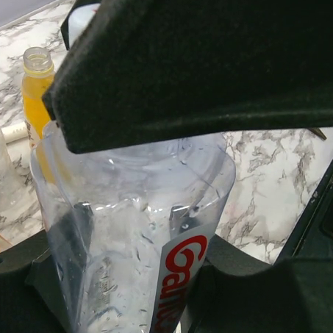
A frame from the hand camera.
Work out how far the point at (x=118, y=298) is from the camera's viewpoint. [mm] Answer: 75 millimetres.
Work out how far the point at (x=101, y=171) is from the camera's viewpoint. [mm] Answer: 67 millimetres.
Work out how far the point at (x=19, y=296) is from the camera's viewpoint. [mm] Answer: 59 millimetres.
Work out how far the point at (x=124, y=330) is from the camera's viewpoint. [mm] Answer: 84 millimetres.
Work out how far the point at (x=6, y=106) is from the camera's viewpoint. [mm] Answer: 504 millimetres.
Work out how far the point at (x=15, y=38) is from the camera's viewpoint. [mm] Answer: 595 millimetres.
